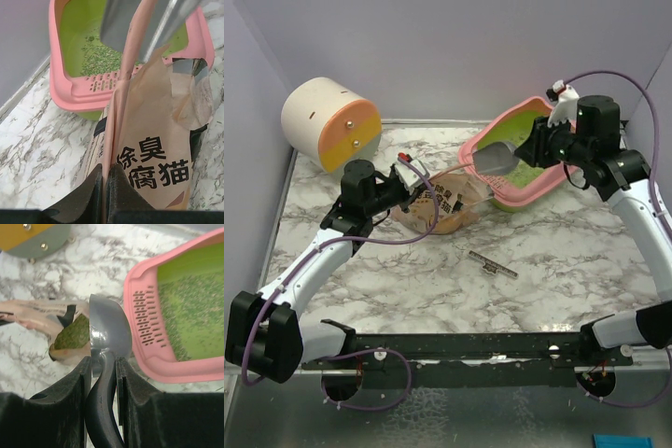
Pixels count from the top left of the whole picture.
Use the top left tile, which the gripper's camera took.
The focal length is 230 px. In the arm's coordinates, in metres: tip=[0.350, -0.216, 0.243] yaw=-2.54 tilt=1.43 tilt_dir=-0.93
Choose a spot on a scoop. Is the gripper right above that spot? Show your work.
Scoop: pixel (114, 24)
Where the gripper would land: (107, 169)
Offset right in the image ≈ 0.007 m
Offset up in the image ≈ 0.137 m
Image right, in the arm's axes = (cos(yaw), sin(yaw)) = (cos(-2.54), sin(-2.54)) = (-0.824, -0.566)
Image up, in the arm's axes = (-sin(yaw), cos(yaw)) = (0.566, -0.824)
Move = offset right × image right + offset up × image up = 0.007 × (-0.824, -0.566) + 0.137 × (0.566, -0.824) = (0.072, -0.117) m
New position = tip + move = (0.350, -0.216) + (0.072, -0.117) = (0.422, -0.333) m
Length of the move = √(0.072² + (-0.117)²) = 0.137 m
Lined up (within 0.02 m)? 0.137 ≥ 0.02, so no
